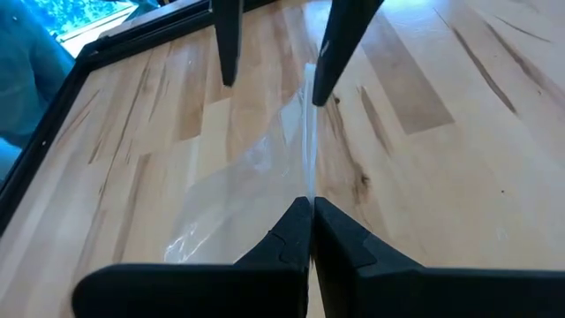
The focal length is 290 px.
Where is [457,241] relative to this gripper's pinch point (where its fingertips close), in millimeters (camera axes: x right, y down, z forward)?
(112, 37, 91)

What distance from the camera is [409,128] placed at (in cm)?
26.7

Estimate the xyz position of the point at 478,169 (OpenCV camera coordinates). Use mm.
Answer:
(153, 6, 225)

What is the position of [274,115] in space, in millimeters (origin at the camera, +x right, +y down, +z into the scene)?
(-13, -54, 334)

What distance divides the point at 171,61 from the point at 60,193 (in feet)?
0.877

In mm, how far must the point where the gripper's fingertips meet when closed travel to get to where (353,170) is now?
158

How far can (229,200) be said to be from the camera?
283mm

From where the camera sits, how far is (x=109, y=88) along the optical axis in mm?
507

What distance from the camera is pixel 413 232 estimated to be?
21.3cm

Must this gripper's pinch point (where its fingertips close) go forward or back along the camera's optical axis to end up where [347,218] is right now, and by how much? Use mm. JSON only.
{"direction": "back", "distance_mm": 25}

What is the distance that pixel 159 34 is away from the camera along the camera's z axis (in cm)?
53.6

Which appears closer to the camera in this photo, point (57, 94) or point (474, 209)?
point (474, 209)

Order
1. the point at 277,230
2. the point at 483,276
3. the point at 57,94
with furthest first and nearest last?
the point at 57,94 → the point at 277,230 → the point at 483,276

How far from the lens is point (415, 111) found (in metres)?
0.276

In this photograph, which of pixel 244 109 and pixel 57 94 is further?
pixel 57 94

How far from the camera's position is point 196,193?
0.301 meters

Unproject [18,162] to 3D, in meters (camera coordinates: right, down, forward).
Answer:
(-0.390, 0.001, 0.414)

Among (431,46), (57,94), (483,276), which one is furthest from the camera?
(57,94)

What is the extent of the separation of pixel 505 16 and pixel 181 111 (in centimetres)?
40.7

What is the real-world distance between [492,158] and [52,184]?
1.690 feet

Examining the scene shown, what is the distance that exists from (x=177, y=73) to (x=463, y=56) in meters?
0.399

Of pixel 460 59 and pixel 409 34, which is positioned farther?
pixel 409 34

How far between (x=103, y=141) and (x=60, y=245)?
0.511ft

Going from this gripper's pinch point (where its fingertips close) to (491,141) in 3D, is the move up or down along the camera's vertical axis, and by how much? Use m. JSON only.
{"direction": "up", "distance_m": 0.035}

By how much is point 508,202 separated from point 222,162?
0.258 meters

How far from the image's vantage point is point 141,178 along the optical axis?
0.340 metres

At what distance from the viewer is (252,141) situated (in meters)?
0.320
